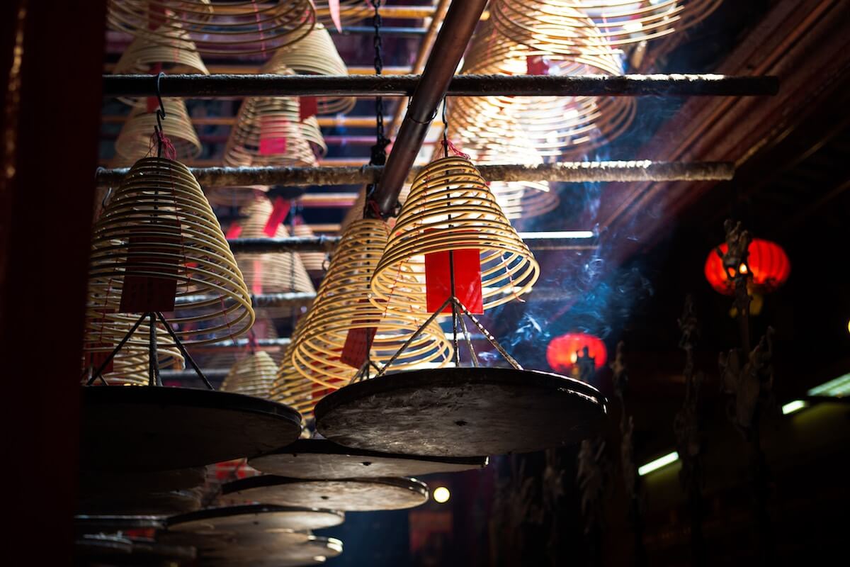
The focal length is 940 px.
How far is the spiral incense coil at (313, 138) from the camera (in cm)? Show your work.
Endpoints: (306, 118), (321, 158)
Actual span ≈ 26.7 cm
Apparent span = √((321 − 306)² + (158 − 118)²) = 43 px
Depth = focal length × actual span / apparent span = 940 × 26.7 / 43 = 583.7 cm
